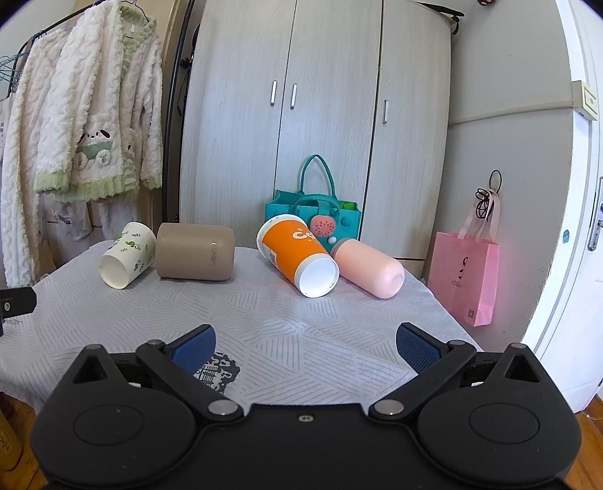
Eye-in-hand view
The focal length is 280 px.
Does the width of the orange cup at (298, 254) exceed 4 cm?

yes

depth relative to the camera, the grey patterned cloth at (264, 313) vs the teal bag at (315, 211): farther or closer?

closer

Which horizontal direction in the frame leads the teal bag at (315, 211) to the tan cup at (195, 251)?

left

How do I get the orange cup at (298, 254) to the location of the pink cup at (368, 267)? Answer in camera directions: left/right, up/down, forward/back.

right 9.8 cm, down 1.6 cm and forward 2.0 cm

